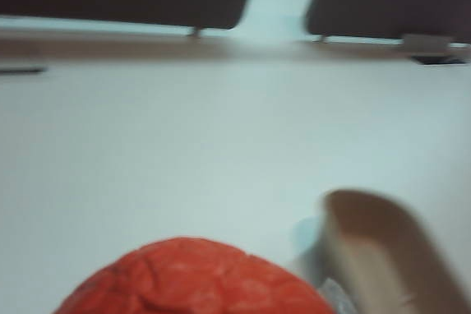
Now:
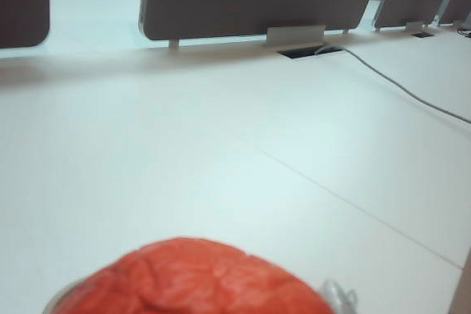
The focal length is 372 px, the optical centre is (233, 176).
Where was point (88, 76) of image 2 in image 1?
[266, 59]
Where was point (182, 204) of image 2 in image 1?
[361, 166]
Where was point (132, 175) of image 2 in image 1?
[320, 139]
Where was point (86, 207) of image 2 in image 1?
[297, 154]
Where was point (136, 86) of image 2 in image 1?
[302, 72]
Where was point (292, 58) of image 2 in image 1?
[423, 64]
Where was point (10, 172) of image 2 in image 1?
[241, 121]
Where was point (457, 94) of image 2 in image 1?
out of view
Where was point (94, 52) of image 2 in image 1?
[263, 39]
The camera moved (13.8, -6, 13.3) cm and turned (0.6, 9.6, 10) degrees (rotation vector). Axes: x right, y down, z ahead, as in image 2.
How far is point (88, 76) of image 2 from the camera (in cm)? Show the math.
In image 1: (266, 59)
Lens distortion: small
Without the rotation = (266, 59) rotated by (-0.6, -9.6, -10) degrees = (183, 64)
Parallax in x = 183 - 88 = 95 px
Pixels from centre = 183 - 233 = -50 px
Depth = (focal length * move right - pixels from centre * move ahead) / parallax = (372 * 13.8 - (-50) * 13.3) / 95 = (5133.6 - (-665)) / 95 = 5798.6 / 95 = 61.0 cm
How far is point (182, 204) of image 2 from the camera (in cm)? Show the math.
In image 1: (361, 166)
Lens distortion: small
Without the rotation = (361, 166) rotated by (-0.6, -9.6, -10) degrees = (292, 154)
Parallax in x = 292 - 182 = 110 px
Pixels from centre = 292 - 233 = 59 px
Depth = (focal length * move right - pixels from centre * move ahead) / parallax = (372 * 13.8 - 59 * 13.3) / 110 = (5133.6 - 784.7) / 110 = 4348.9 / 110 = 39.5 cm
